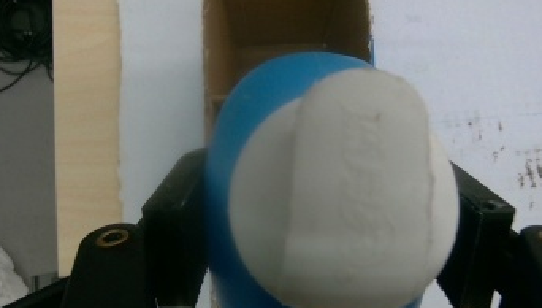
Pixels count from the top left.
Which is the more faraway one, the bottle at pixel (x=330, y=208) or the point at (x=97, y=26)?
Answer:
The point at (x=97, y=26).
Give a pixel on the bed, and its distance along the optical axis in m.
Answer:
Not in the image.
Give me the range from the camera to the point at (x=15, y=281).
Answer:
1.041 metres.
